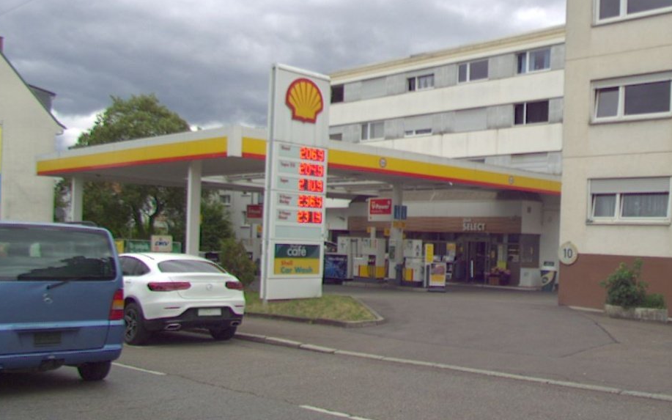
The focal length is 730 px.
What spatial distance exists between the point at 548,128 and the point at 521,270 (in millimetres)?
7205

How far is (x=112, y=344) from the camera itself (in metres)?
7.98

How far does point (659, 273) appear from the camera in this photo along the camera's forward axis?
1761 centimetres

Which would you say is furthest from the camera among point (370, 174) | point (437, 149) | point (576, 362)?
point (437, 149)

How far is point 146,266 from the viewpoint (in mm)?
8283

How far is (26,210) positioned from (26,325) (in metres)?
53.2

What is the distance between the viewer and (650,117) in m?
18.2

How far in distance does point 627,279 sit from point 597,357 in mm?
5500

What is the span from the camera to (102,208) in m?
60.4

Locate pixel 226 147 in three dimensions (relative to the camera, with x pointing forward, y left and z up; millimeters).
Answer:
(23202, 3216, 1821)

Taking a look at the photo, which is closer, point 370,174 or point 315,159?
point 315,159

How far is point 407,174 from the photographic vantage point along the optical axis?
2734cm

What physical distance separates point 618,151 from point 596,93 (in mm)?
1794

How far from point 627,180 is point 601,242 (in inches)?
70.2

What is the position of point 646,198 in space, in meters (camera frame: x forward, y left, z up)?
(18.40, -8.24, 0.32)

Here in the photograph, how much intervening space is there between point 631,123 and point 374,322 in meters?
8.71

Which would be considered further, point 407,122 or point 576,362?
point 407,122

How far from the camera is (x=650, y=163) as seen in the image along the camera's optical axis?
18.0 m

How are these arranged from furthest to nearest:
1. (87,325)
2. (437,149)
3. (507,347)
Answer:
(437,149) > (507,347) > (87,325)

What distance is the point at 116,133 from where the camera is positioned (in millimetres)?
58424

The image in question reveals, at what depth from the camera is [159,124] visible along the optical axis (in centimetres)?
5997

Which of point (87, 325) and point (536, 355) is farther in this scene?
point (536, 355)

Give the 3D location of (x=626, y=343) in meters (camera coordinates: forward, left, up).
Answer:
(12.20, -5.11, -2.29)
